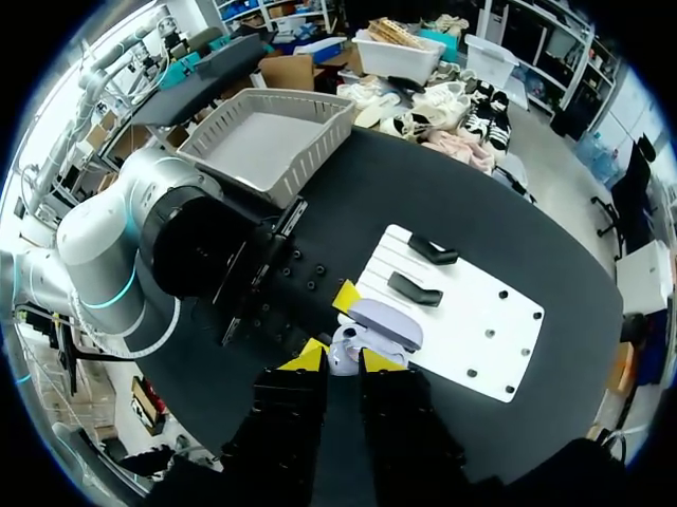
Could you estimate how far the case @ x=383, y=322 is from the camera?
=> Roughly 11.9 centimeters.
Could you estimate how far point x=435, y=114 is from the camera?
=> Roughly 60.9 centimeters.
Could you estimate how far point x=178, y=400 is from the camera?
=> Roughly 27.5 centimeters.
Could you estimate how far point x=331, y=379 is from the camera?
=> Roughly 27.0 centimeters.
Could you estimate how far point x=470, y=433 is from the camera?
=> Roughly 21.7 centimeters.
